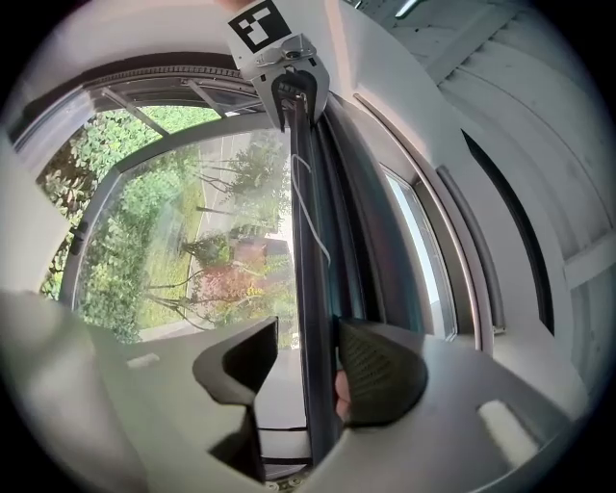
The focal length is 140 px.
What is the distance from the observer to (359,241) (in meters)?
0.112

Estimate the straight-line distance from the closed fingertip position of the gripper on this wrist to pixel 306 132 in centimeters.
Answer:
19.4

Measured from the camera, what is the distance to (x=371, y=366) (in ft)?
0.200

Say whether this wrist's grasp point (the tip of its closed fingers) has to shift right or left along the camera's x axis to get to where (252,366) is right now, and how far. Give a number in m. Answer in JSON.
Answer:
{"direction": "left", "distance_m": 0.022}

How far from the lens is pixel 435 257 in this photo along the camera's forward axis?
50.6 centimetres

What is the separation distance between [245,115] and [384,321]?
52.1 centimetres

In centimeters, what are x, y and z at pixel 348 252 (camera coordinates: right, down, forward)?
(3.4, 0.4, 11.3)

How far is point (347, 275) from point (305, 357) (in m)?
0.069

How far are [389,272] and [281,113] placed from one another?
255mm

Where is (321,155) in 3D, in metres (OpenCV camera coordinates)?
(0.018, -0.099, 0.142)

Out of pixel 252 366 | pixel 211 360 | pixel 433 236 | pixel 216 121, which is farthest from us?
pixel 433 236

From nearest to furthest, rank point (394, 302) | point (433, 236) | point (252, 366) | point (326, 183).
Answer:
1. point (252, 366)
2. point (394, 302)
3. point (326, 183)
4. point (433, 236)

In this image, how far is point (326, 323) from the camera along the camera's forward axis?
9.7 cm

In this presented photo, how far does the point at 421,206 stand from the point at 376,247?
2.455 feet

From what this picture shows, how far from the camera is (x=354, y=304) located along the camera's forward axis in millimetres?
103

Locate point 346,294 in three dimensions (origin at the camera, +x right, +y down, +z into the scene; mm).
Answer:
(31, 35, 105)

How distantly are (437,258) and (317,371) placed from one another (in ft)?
2.266

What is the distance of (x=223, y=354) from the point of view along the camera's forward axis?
4.8 centimetres

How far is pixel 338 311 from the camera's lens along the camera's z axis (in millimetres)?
102

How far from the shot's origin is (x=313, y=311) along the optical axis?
0.324ft

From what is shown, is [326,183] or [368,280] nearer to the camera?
[368,280]

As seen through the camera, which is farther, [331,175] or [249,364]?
[331,175]

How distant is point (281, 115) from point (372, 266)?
9.62 inches

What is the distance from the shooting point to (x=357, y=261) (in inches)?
4.36

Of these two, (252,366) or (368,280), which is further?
(368,280)

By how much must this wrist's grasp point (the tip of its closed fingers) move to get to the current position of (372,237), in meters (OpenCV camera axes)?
(0.059, -0.061, 0.001)

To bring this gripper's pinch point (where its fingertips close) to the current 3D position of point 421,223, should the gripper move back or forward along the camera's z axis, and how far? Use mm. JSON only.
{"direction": "forward", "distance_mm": 480}
